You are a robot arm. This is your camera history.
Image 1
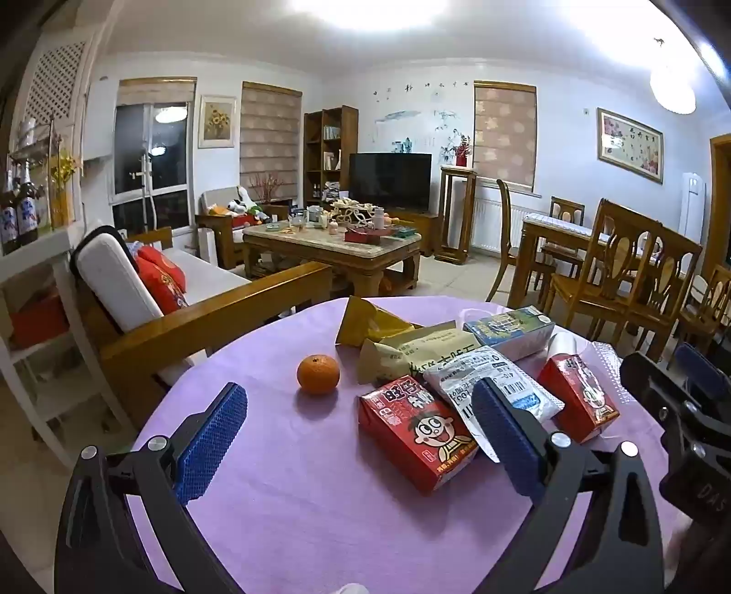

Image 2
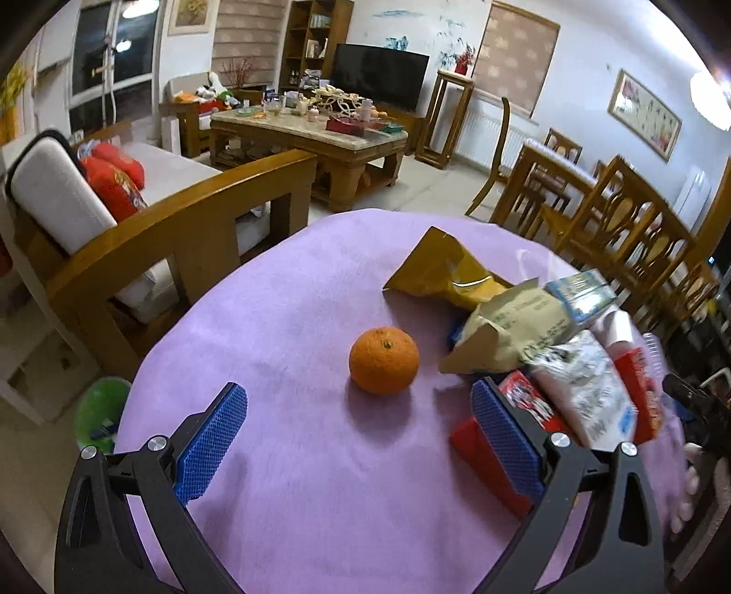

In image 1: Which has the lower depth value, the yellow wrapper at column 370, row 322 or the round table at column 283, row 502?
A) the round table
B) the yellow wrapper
A

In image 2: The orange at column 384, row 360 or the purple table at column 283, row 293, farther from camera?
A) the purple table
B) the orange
A

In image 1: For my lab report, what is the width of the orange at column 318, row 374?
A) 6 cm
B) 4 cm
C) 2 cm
B

